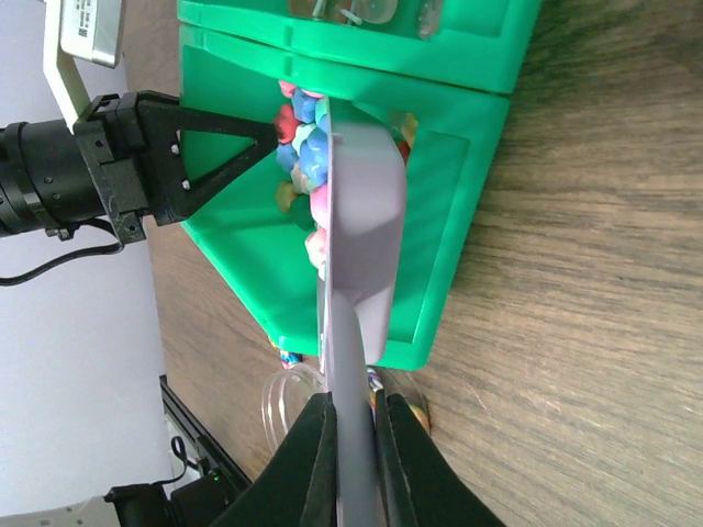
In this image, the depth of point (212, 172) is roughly 0.258 m.
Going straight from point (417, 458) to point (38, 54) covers 0.775 m.
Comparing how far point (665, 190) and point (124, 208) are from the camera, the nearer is point (665, 190).
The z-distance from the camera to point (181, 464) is 0.661 m.
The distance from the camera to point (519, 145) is 0.176 m.
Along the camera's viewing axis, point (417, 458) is 0.064 m out.
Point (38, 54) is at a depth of 0.603 m.
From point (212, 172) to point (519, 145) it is 0.174 m.
